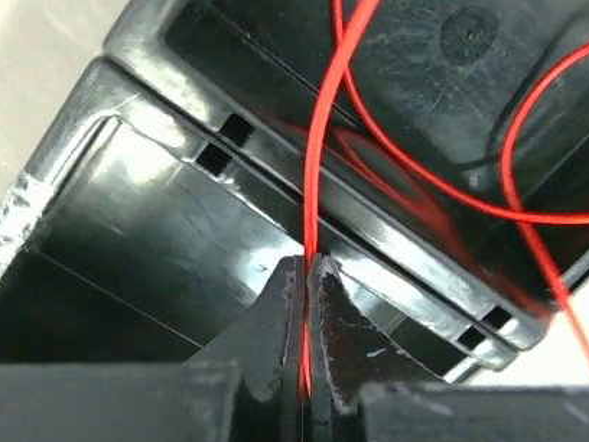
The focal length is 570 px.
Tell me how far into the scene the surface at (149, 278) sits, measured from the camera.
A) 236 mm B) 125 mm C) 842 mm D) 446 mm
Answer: A
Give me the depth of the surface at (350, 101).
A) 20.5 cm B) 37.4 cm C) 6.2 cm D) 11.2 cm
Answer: A
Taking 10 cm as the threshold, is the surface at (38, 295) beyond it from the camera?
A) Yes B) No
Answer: A
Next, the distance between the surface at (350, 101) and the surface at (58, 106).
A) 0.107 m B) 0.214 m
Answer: A
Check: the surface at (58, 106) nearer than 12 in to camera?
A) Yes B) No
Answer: A
